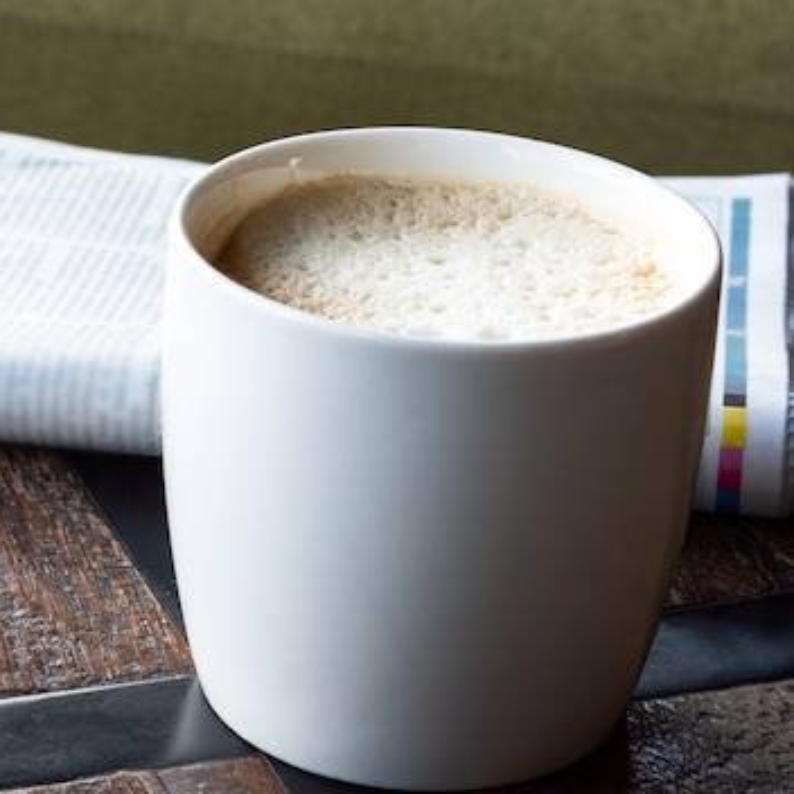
more distant of the surface at (75, 479) / the coffee crema: The surface at (75, 479).
more distant of the surface at (607, 350) / the cup rim: The cup rim.
the surface at (334, 201) depth value: 45 centimetres.
d(the cup rim at (452, 140), the coffee crema at (450, 260)): 3 centimetres.
distance camera to the surface at (524, 519): 41 centimetres.
